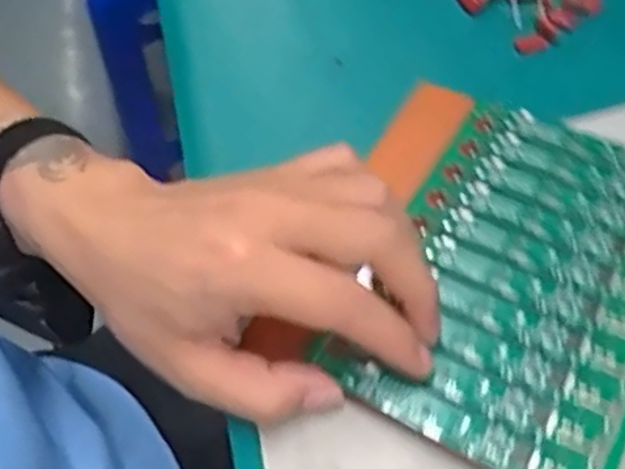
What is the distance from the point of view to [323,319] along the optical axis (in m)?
0.27

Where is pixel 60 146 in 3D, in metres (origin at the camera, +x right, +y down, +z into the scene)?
(-0.114, -0.040, 0.345)

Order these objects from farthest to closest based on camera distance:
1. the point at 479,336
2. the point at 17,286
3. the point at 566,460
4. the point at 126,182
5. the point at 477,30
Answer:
the point at 477,30
the point at 17,286
the point at 126,182
the point at 479,336
the point at 566,460

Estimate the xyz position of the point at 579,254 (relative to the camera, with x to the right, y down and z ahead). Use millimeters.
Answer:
(113, 8, 312)

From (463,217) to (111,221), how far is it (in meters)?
0.15

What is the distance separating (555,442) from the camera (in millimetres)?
270

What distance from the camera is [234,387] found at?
0.942 feet

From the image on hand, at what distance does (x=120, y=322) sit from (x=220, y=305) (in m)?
0.05

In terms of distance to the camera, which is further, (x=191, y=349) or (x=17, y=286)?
(x=17, y=286)

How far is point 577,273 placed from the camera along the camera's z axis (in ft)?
1.00

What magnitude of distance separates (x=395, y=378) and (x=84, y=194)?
0.15 m

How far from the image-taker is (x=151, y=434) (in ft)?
1.62

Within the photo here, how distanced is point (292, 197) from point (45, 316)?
152 millimetres

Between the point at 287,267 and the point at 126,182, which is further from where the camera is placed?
the point at 126,182

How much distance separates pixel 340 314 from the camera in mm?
271

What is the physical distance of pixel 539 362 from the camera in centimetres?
28.8

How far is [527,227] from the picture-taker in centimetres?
32.3

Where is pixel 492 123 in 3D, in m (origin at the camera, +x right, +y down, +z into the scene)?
(0.088, -0.054, 0.359)

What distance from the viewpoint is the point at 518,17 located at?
16.10 inches

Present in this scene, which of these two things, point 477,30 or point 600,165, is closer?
point 600,165

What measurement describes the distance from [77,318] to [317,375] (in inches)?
5.54

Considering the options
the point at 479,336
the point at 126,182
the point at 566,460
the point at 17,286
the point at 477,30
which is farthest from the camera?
the point at 477,30

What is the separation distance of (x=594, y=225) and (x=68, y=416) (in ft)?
1.07
